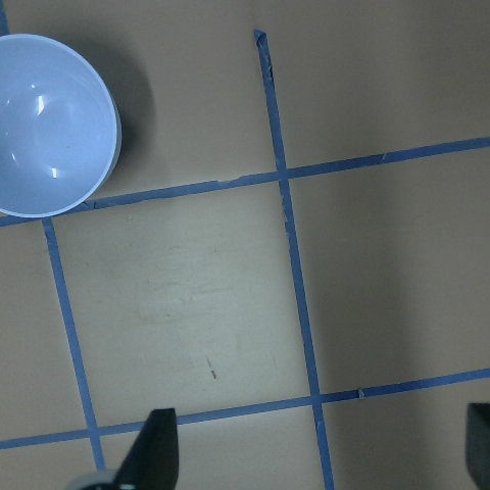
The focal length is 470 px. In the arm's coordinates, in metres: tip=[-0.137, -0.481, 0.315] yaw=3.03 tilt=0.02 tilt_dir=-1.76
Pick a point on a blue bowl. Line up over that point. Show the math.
Blue bowl: at (36, 128)
Spot straight below the gripper: (295, 272)
Error right in the image: about -0.245 m
Error up in the image: about 0.148 m
Image right, in the arm's axes = (cos(yaw), sin(yaw)) = (cos(3.03), sin(3.03)) = (-0.994, 0.111)
Image up, in the arm's axes = (-sin(yaw), cos(yaw)) = (-0.111, -0.994)
Move = error right * image right + error up * image up = -0.245 * (-0.994, 0.111) + 0.148 * (-0.111, -0.994) = (0.227, -0.174) m
Target = tip + move = (-0.137, -0.481) + (0.227, -0.174) = (0.090, -0.655) m
Distance to move = sqrt(0.227^2 + (-0.174)^2) = 0.286 m
Lined up already (within 0.02 m)? 0.286 >= 0.02, so no
